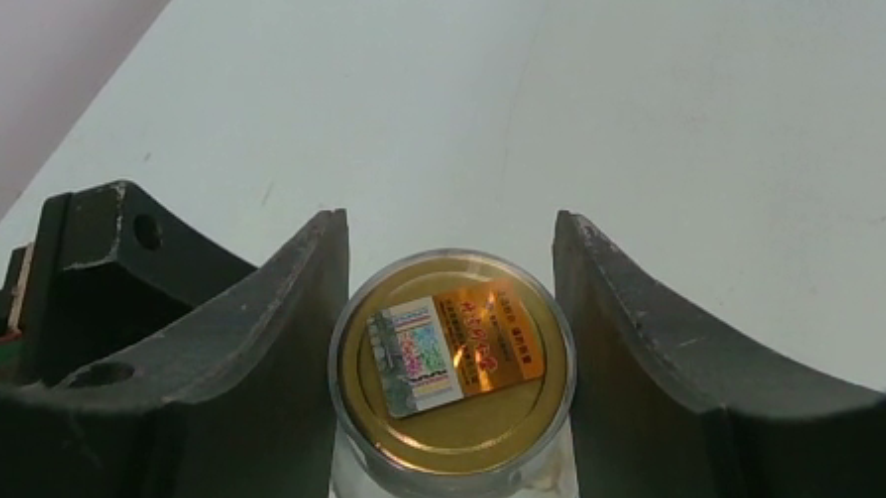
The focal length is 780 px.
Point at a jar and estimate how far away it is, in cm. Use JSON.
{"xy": [456, 491], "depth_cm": 11.9}
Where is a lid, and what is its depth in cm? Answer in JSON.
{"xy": [474, 435], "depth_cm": 11.6}
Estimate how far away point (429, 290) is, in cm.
13.1
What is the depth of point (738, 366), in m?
0.08
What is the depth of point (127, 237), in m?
0.15
